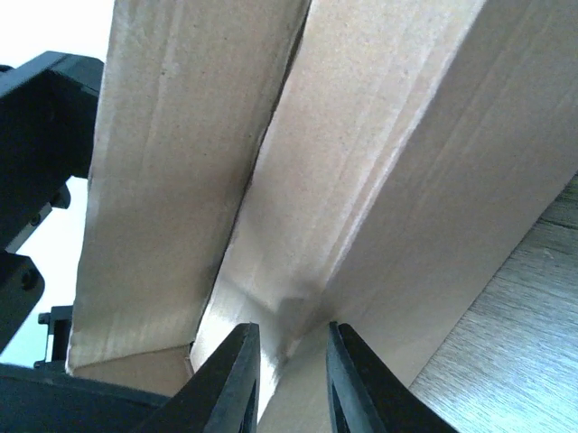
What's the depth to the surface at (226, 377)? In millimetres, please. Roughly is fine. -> ~65 mm
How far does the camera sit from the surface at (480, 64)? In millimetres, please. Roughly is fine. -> ~62 mm
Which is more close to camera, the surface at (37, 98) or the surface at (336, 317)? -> The surface at (336, 317)
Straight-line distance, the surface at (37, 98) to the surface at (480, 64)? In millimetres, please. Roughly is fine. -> ~127 mm
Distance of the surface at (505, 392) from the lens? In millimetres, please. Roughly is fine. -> ~132 mm
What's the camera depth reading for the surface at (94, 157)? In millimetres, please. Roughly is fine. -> ~91 mm
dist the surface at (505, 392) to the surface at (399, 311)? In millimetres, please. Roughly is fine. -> ~66 mm
